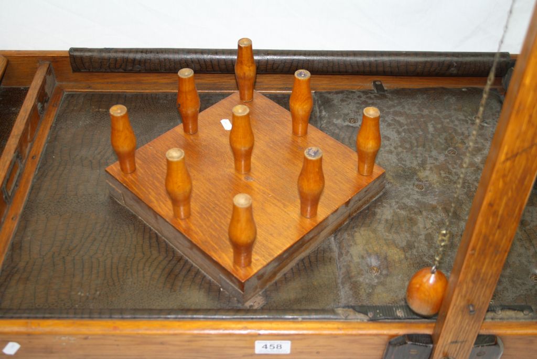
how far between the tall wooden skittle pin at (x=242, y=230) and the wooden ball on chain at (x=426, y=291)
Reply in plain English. 20.1 cm or so.
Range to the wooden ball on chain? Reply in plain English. The camera is 104.7 cm from the wooden ball on chain.
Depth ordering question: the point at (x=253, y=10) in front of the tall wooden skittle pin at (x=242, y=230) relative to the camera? no
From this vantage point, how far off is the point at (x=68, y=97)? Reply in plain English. It's 140.6 cm away.
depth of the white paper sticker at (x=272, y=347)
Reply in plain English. 110.4 cm from the camera.
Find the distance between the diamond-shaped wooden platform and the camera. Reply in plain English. Approximately 119.6 cm.
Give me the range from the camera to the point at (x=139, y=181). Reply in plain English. Looks like 119.8 cm.
